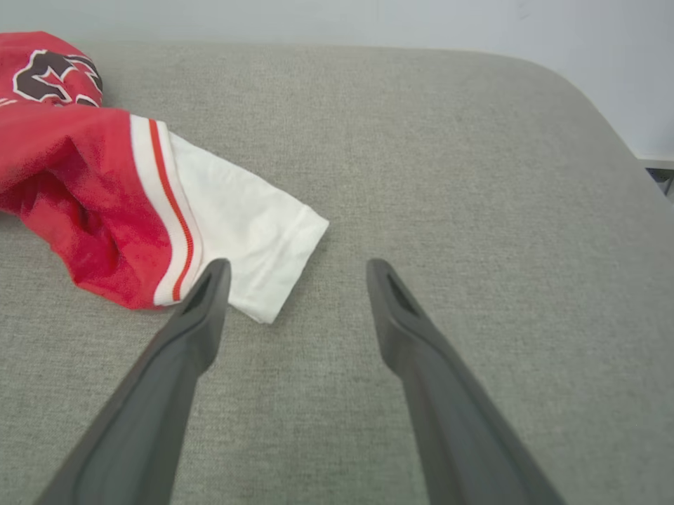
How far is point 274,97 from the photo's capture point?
0.885 ft

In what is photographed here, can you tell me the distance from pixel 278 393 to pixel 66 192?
14.9cm

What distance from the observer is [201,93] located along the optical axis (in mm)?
262

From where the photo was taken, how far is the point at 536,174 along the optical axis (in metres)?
0.261

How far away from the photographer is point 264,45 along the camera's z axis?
33.1 cm

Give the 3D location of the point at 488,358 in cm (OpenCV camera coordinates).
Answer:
(7.5, 5.3, 18.1)

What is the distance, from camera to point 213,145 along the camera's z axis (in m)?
0.228

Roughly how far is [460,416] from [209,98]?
0.906 feet

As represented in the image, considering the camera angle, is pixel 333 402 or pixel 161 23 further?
pixel 161 23

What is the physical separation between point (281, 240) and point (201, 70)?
219 mm

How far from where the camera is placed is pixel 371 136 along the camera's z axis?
0.837ft

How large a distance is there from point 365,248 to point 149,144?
4.95 inches

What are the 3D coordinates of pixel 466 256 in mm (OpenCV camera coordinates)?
(75, 2, 211)

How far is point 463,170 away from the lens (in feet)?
0.819

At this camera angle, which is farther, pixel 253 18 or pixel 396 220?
pixel 253 18

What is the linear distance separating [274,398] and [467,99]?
28.6cm

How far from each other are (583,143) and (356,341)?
264 mm

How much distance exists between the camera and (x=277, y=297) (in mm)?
158

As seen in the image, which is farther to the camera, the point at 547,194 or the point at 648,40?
the point at 648,40

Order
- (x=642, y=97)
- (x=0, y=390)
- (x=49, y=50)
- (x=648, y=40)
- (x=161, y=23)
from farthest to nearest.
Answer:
(x=642, y=97)
(x=648, y=40)
(x=161, y=23)
(x=49, y=50)
(x=0, y=390)

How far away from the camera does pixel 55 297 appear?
15.6 centimetres

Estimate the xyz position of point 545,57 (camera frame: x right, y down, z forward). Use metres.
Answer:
(0.327, -0.309, 0.566)

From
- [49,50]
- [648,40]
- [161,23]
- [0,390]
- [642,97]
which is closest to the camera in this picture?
[0,390]
